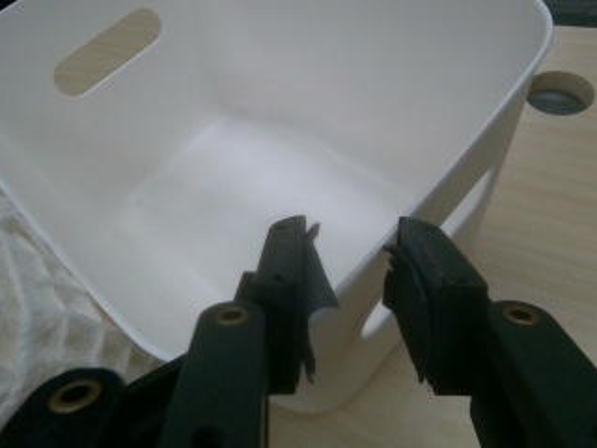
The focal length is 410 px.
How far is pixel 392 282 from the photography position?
94 mm

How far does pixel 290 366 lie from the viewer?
0.244 ft

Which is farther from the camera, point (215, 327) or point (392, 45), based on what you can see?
point (392, 45)

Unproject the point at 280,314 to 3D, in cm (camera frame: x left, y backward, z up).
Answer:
(0.3, -7.4, -1.6)

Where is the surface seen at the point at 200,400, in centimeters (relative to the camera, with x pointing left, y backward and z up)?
(1.3, -5.3, -2.3)

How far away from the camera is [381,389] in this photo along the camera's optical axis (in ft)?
0.730

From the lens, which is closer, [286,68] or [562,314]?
[562,314]

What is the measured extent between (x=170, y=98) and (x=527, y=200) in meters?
0.275

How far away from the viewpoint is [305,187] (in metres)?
0.298

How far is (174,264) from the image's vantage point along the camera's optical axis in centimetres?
28.7

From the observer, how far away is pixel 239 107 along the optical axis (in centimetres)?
34.2

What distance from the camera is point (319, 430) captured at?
8.59 inches

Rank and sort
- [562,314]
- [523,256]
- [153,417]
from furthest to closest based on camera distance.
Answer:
[523,256] → [562,314] → [153,417]

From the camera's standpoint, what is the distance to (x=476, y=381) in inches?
2.87

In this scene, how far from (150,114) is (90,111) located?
0.139 feet

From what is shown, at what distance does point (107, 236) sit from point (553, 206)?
1.014ft

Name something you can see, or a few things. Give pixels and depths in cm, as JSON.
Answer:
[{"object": "slot handle", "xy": [109, 49], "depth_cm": 46.6}]

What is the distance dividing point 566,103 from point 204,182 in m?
0.291
